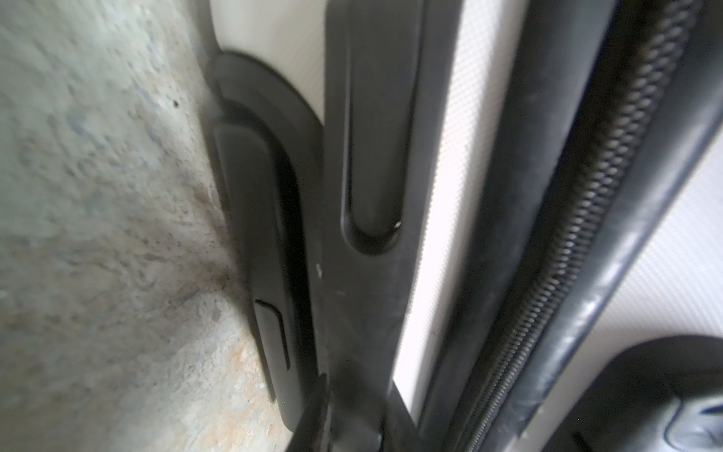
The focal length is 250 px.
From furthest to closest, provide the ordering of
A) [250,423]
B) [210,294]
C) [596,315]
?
[250,423]
[210,294]
[596,315]

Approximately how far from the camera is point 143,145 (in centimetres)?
6.5

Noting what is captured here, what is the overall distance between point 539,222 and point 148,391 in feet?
0.394

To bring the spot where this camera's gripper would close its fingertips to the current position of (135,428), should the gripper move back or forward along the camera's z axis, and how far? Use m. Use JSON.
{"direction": "back", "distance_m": 0.020}

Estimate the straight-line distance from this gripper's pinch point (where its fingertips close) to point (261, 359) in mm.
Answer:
65

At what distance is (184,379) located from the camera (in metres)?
0.089

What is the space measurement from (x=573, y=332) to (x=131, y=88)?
131 millimetres

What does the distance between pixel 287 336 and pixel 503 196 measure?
97 millimetres

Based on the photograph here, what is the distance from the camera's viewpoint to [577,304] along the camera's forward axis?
0.223ft

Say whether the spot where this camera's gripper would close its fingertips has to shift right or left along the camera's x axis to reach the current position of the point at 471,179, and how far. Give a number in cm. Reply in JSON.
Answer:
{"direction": "right", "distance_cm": 3.2}

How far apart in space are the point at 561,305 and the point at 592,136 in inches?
1.62

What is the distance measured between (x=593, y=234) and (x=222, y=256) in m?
0.114

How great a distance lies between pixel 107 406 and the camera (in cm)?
6.5

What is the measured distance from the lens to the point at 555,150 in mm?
57

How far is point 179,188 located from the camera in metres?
0.076

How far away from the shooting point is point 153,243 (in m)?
0.071

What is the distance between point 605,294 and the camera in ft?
0.216

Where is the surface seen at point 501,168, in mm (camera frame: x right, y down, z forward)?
(37, -16, 62)

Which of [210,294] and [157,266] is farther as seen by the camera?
[210,294]

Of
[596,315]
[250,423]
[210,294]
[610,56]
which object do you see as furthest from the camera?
[250,423]

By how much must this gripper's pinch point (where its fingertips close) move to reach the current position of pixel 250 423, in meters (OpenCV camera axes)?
(-0.053, 0.041, 0.042)

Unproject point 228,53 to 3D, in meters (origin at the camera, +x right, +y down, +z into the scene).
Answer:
(-0.037, -0.052, 0.076)

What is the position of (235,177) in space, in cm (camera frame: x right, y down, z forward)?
(-4.0, -2.0, 8.8)

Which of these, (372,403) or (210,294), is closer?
(372,403)

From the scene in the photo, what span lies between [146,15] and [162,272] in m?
0.062

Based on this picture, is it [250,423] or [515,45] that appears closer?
[515,45]

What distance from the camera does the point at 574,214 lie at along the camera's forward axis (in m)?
0.060
